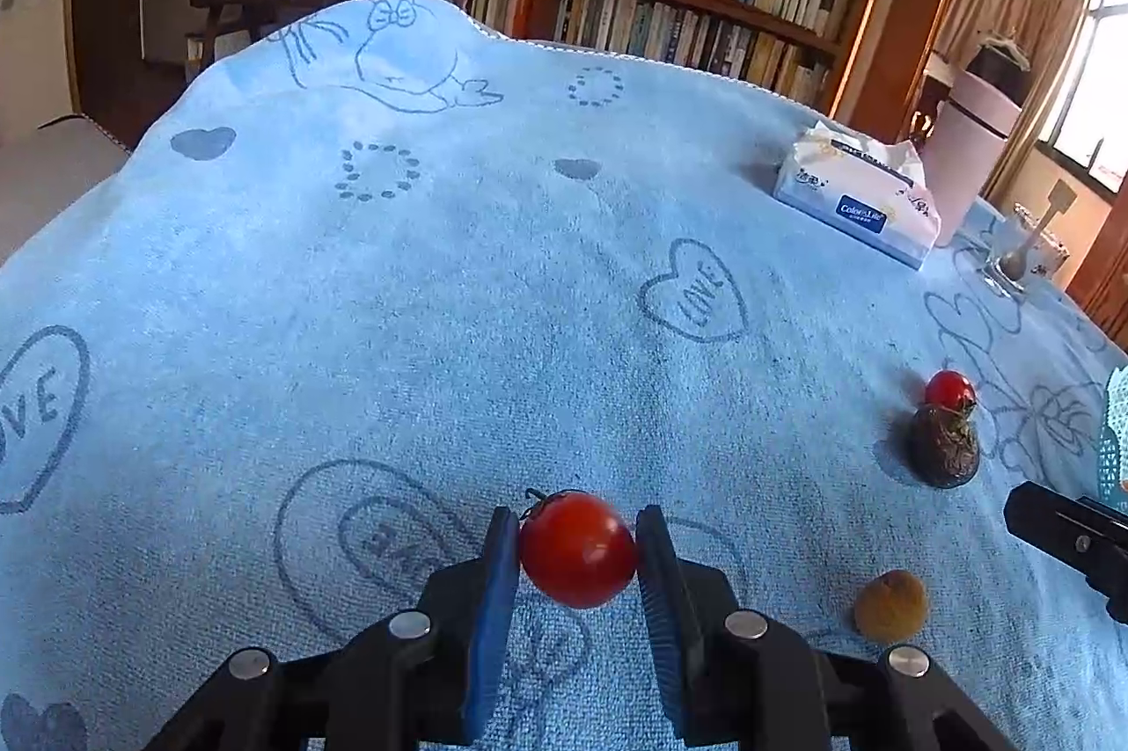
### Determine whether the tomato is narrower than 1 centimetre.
no

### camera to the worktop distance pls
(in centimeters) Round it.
about 22 centimetres

